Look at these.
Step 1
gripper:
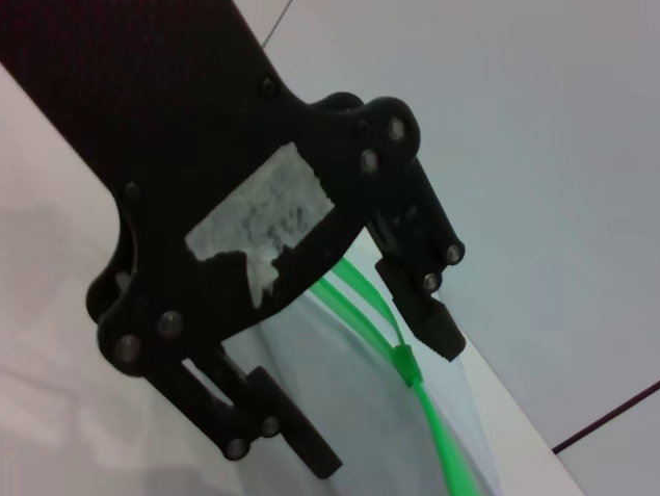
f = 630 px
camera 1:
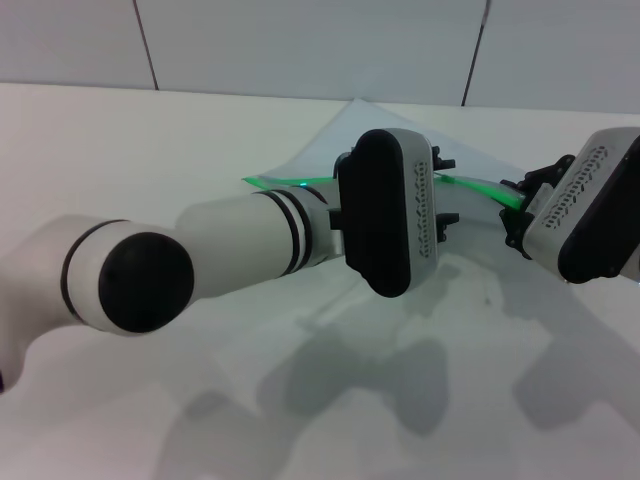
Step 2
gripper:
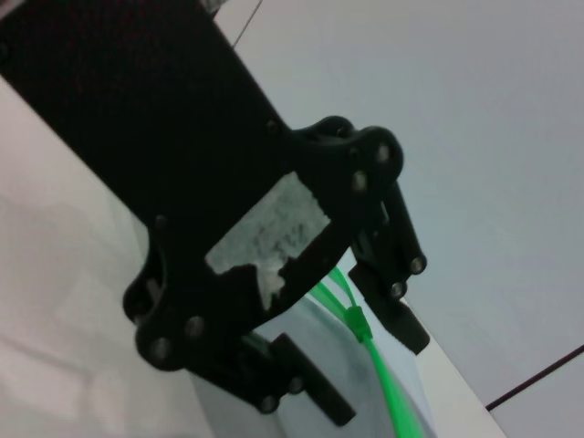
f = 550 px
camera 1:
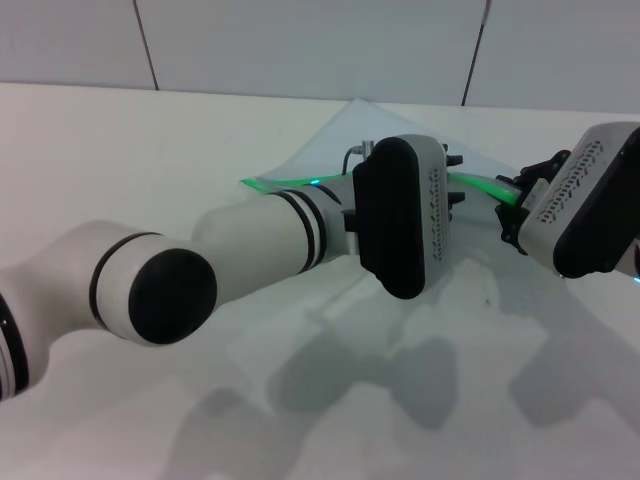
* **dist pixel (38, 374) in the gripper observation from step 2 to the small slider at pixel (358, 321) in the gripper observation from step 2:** 20.3 cm
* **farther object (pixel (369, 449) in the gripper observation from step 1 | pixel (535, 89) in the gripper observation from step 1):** pixel (535, 89) in the gripper observation from step 1
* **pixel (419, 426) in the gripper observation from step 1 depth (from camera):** 35.9 cm
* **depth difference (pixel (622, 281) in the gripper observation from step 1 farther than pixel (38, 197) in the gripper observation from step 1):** 4.9 cm
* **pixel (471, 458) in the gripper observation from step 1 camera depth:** 36.9 cm
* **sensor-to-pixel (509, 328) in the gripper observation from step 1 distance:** 43.1 cm
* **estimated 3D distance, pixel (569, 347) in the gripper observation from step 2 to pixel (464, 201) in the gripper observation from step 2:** 12.0 cm
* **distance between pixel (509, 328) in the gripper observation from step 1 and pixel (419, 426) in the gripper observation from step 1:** 11.2 cm
